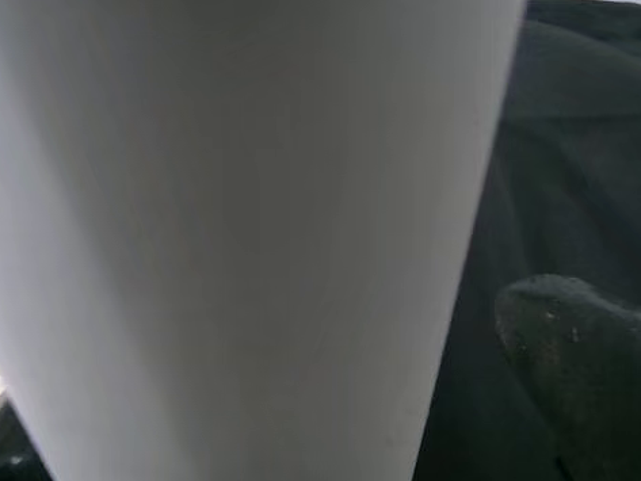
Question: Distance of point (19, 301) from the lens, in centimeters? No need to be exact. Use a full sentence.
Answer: From where the picture was taken, point (19, 301) is about 5 cm away.

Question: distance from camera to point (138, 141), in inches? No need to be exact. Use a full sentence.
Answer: The estimated depth of point (138, 141) from the camera is 2 in.

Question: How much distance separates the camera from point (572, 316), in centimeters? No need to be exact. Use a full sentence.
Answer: Looking through the camera, point (572, 316) is about 8 cm away.

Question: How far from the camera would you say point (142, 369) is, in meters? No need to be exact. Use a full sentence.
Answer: Point (142, 369) appears at a camera distance of 0.06 m.

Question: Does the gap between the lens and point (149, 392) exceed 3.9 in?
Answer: no

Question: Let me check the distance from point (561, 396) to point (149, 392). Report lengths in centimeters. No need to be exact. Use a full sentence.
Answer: The 3D distance between point (561, 396) and point (149, 392) comes to 6 cm.

